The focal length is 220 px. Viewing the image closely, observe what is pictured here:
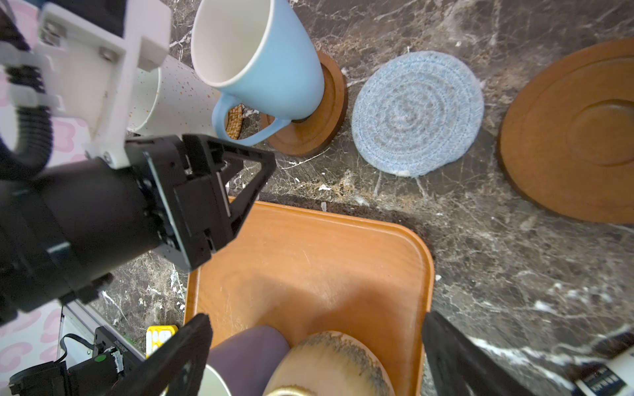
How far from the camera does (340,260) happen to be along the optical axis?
0.748 ft

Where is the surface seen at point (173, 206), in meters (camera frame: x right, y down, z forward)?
(-0.071, 0.004, 0.112)

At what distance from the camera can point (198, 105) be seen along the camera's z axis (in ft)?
0.848

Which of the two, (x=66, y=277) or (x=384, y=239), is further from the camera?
(x=384, y=239)

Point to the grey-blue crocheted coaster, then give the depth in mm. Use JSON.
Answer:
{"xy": [416, 113], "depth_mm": 198}

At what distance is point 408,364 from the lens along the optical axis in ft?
0.637

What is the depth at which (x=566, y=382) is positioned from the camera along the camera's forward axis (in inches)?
6.02

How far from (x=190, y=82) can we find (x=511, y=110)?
0.997ft

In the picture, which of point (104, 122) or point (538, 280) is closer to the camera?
point (104, 122)

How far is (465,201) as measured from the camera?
0.184 metres

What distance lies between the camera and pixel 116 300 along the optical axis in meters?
0.448

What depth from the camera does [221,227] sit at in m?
0.134

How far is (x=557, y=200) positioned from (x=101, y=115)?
0.917ft

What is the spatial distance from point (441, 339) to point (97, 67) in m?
0.188

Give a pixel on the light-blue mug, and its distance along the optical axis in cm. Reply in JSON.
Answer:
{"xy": [264, 58], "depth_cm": 15.0}

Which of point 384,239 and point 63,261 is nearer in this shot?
point 63,261

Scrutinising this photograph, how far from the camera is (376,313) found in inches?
8.25

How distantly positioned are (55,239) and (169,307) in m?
0.338

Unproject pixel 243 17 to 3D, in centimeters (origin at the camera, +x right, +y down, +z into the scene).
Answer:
(-6.1, -14.7, 19.2)

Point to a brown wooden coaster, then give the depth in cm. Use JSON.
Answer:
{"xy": [325, 116], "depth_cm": 23.6}
